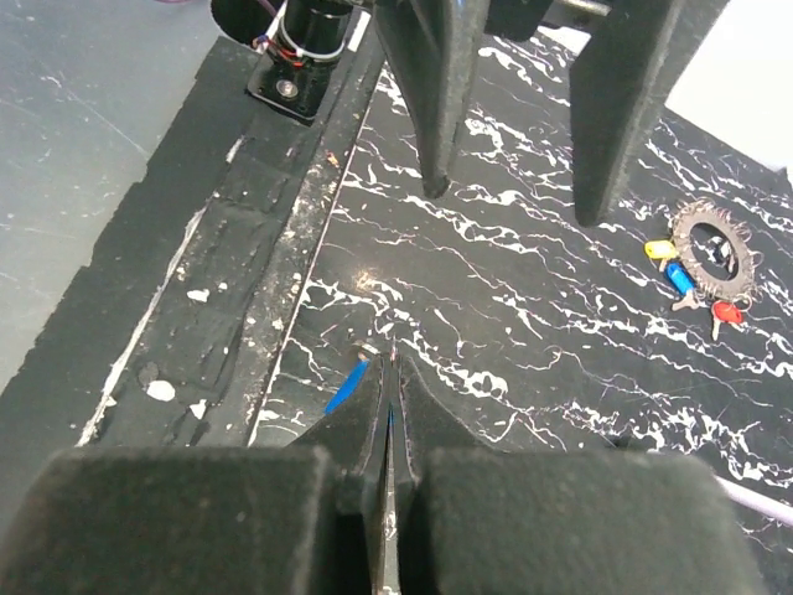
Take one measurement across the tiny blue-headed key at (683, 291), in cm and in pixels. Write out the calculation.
Actual size ≈ 5.6 cm
Opposite edges: (678, 263), (686, 307)
Size in the image = √((686 - 678)² + (307 - 263)²) = 45 px
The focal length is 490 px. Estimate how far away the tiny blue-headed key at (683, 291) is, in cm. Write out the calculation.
Distance = focal length · actual size / size in the image = 490 · 5.6 / 45 = 61.0 cm
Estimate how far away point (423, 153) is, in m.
0.142
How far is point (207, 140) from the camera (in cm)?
42.2
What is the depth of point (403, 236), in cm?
46.4
